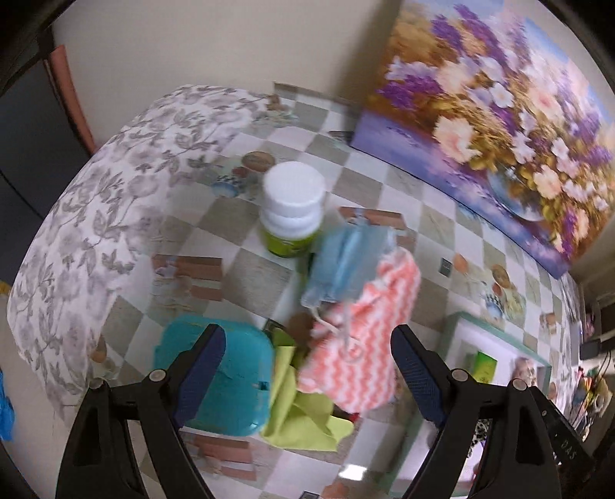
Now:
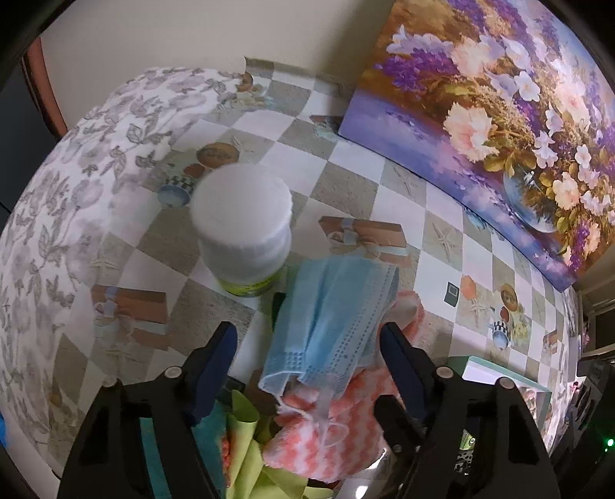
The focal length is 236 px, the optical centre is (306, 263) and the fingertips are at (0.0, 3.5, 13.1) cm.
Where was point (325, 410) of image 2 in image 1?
[348, 331]
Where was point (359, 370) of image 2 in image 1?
[373, 300]
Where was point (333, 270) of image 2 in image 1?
[351, 233]
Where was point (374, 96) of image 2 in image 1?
[377, 115]
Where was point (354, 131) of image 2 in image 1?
[363, 143]
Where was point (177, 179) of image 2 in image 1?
[227, 177]
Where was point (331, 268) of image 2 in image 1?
[349, 232]
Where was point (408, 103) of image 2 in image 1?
[404, 119]
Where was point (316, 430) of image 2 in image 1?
[341, 350]
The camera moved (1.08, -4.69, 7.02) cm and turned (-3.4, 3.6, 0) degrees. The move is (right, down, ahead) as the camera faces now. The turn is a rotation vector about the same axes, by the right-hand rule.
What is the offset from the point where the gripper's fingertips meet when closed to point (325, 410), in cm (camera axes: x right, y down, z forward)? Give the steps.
Same point in image 1: (348, 331)
Lens distortion: too large to triangulate
Depth ~ 12.0 cm
Right of the camera ~ 1.1 cm
Down from the camera ~ 8.7 cm
From the fingertips = (right, down, depth) - fingertips = (1.1, 8.7, 12.0) - (0.0, 3.5, 13.1) = (1.1, 5.2, -1.1) cm
Would closing now pinch that exact spot? no
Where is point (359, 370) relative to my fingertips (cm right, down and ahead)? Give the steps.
Same point in image 1: (373, 300)
Lens distortion: too large to triangulate
Depth ~ 12.6 cm
Right of the camera ~ 3.1 cm
Down from the camera ~ 6.3 cm
From the fingertips = (right, down, depth) - fingertips = (3.1, 6.3, 12.6) - (0.0, 3.5, 13.1) = (3.1, 2.8, -0.5) cm
Would closing now pinch that exact spot? no
